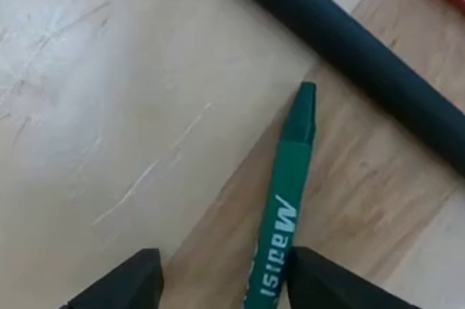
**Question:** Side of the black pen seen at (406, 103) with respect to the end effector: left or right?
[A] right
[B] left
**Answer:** [A] right

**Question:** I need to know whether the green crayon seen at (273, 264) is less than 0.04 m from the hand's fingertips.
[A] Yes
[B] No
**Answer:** [A] Yes

